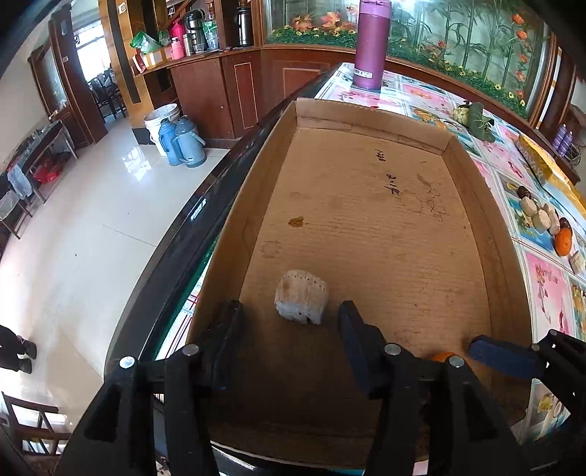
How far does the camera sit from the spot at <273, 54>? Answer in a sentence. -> The camera is 96.6 centimetres from the spot at <273, 54>.
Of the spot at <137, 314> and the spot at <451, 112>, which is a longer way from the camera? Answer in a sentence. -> The spot at <451, 112> lies farther out.
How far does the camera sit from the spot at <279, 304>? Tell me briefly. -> Roughly 11.4 centimetres.
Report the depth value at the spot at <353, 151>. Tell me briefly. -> Around 22.1 centimetres.
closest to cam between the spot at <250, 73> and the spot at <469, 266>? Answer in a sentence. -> The spot at <469, 266> is closer.
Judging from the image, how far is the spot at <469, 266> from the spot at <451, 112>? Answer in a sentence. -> They're about 43.3 centimetres apart.
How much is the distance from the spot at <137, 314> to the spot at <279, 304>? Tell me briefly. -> Around 11.1 centimetres, point to point.
